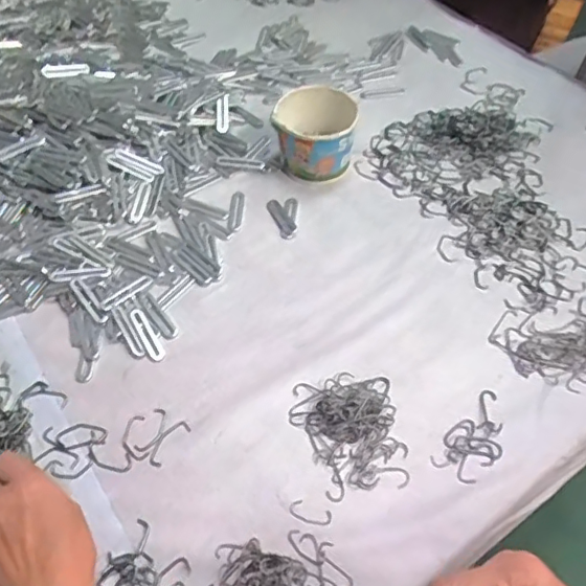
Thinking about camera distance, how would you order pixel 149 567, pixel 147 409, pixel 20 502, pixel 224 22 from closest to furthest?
pixel 20 502 → pixel 149 567 → pixel 147 409 → pixel 224 22

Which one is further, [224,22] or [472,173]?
[224,22]

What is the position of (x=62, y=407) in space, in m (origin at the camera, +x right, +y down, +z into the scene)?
(-0.202, 0.100, 0.514)

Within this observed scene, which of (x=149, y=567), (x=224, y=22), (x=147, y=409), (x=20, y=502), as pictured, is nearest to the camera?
(x=20, y=502)

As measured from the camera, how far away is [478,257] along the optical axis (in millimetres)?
617

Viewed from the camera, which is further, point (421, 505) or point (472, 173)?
point (472, 173)

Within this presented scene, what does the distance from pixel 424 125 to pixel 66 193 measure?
437mm

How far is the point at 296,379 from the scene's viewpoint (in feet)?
1.750

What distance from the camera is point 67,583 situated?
36.1 cm

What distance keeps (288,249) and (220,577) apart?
0.326 m

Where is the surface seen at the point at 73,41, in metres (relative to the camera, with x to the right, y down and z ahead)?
(-0.311, -0.357, 0.834)

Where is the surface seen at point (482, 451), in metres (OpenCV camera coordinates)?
(0.158, 0.131, 0.488)

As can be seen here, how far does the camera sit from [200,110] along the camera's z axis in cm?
72.4

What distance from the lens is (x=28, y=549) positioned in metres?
0.369

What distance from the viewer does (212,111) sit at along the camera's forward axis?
0.729 metres

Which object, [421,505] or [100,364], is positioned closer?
[421,505]

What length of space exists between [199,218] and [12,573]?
389 millimetres

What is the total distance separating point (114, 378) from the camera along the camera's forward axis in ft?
1.747

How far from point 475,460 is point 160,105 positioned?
53.0 centimetres

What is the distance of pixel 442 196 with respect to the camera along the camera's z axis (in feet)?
2.189

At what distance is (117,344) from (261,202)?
0.756 ft

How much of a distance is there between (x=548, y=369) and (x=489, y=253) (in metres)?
0.141

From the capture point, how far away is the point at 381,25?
2.961 ft
